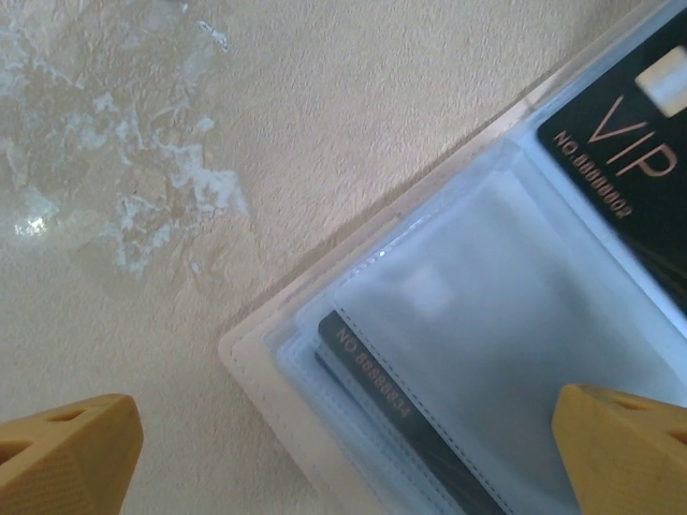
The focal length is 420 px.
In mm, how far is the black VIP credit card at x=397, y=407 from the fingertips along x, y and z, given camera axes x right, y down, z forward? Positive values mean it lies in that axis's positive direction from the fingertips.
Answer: (14, 4, 11)
